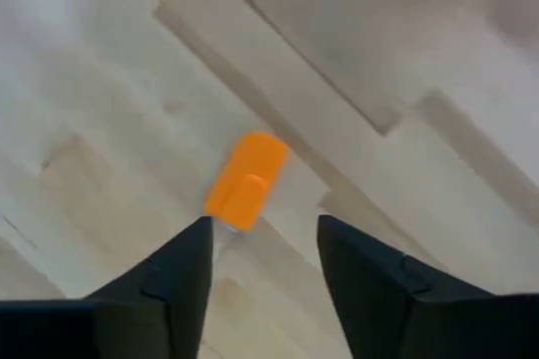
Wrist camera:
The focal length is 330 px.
The orange scraper: how far in front of the fingers, along the direction the hand points, in inches? Digits only. 3.6
Tell me the sideways distance I'd have to cover to line up with the orange scraper. [inches] Digits only. Positive means right. -0.3
